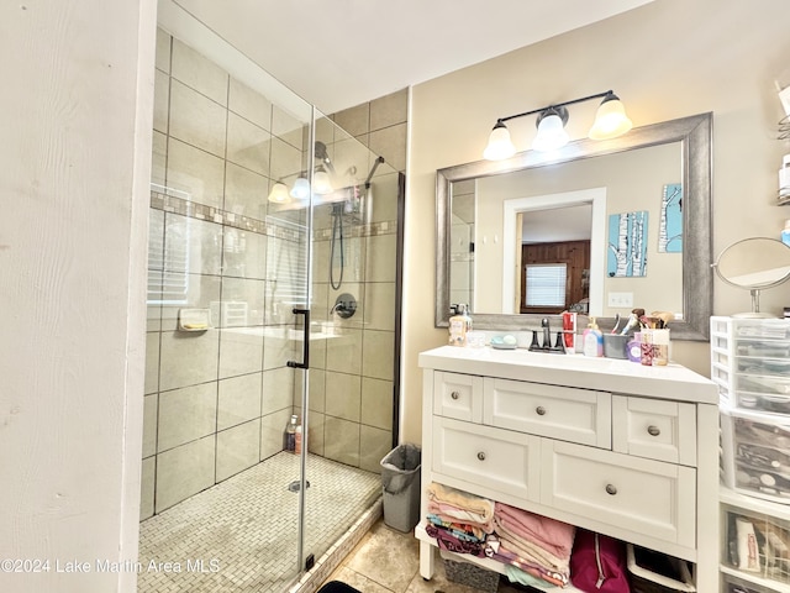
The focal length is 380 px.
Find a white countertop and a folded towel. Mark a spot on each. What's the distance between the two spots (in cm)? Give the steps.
White countertop: at (575, 371), depth: about 115.2 cm
Folded towel: at (537, 529), depth: about 120.6 cm
Difference in the image plane: about 51.7 cm
Depth difference = 120.6 - 115.2 = 5.4 cm
Distance = sqrt(difference in the image plane^2 + depth difference^2) = sqrt(51.7^2 + 5.4^2) = 52.0 cm
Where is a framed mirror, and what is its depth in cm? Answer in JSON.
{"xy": [605, 200], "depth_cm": 147.2}
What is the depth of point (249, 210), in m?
1.806
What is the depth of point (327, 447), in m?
1.900
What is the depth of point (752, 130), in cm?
124.8
